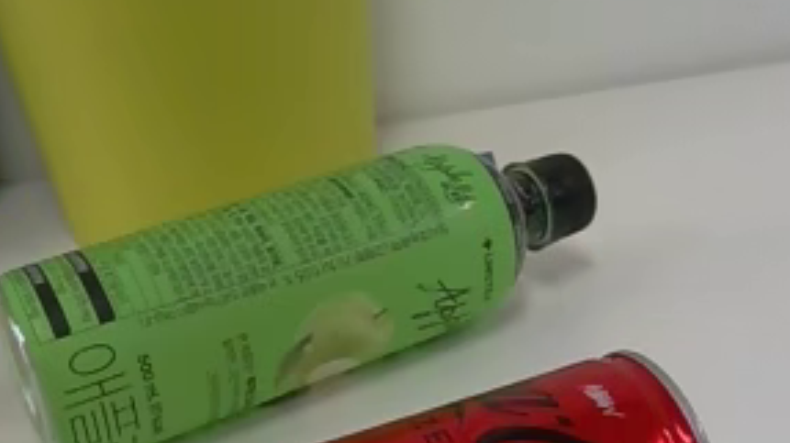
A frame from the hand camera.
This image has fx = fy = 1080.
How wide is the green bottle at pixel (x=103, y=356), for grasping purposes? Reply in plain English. It measures about 6.0cm.
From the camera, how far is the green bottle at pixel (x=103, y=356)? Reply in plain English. About 30.2cm from the camera.
